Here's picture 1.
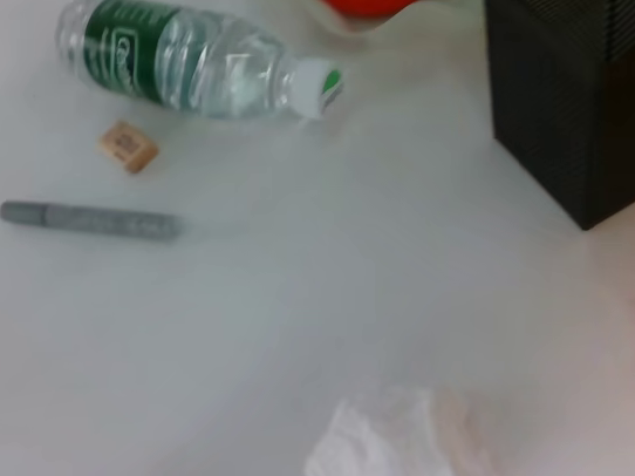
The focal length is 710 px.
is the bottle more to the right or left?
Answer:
left
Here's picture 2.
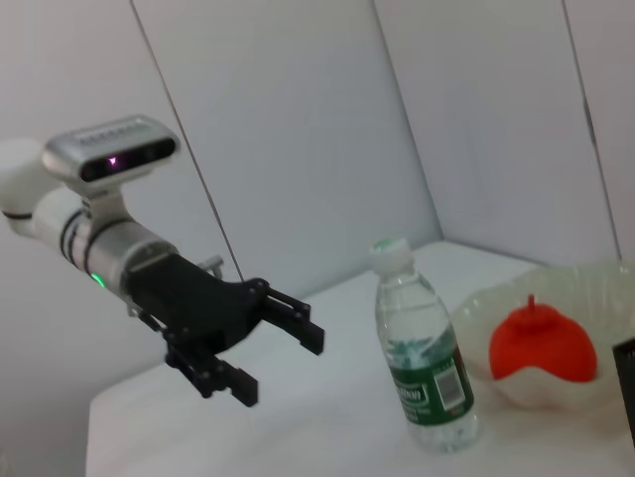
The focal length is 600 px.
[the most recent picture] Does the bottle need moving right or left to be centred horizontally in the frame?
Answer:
left
